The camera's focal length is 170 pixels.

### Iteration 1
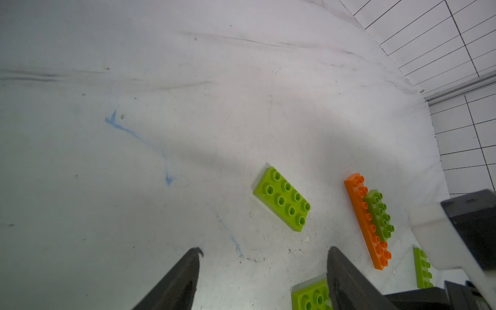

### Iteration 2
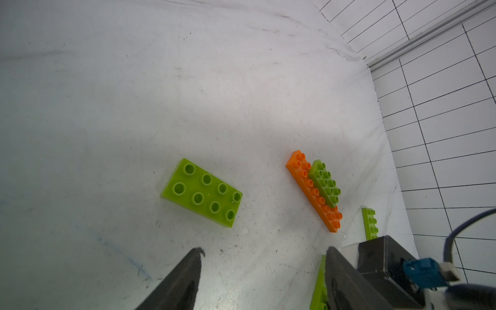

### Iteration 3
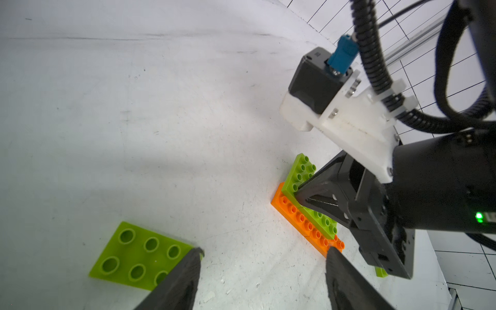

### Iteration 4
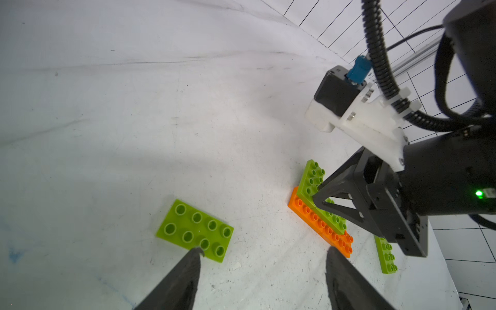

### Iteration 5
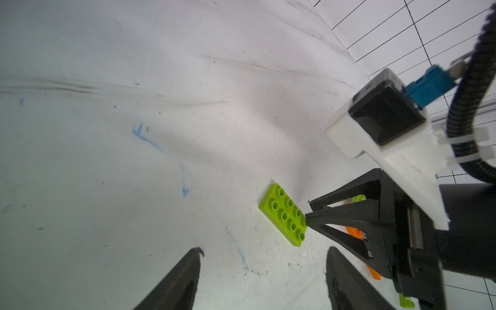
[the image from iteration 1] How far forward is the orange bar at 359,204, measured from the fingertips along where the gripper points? 13.0 cm
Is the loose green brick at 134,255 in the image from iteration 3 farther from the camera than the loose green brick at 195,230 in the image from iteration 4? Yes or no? No
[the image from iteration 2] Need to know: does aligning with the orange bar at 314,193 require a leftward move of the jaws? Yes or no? No
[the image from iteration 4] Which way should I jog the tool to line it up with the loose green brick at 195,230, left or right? Left
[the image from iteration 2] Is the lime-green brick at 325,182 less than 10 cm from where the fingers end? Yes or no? No
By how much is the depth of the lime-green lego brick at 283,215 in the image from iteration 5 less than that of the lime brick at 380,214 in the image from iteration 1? 6.6 cm
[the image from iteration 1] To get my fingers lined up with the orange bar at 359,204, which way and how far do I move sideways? 15.0 cm to the right
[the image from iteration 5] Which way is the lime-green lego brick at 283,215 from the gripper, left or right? Right
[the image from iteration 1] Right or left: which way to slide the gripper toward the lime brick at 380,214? Right
